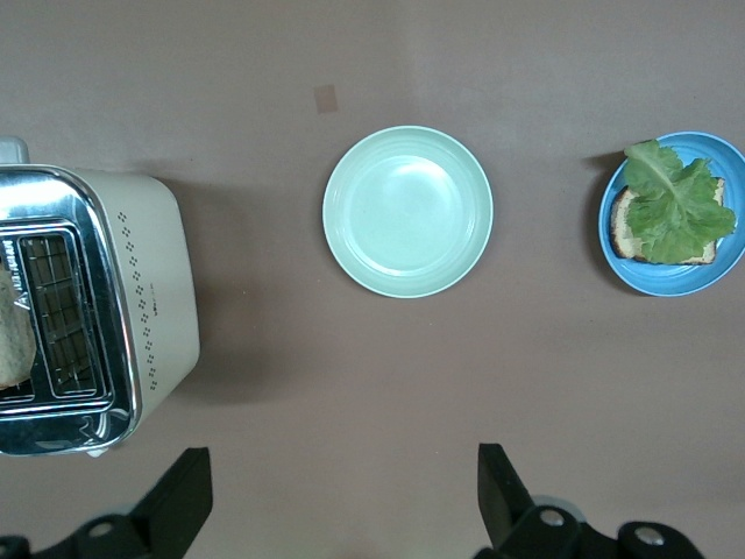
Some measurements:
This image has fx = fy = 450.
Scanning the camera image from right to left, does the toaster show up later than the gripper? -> yes
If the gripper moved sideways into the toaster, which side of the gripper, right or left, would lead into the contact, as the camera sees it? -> left
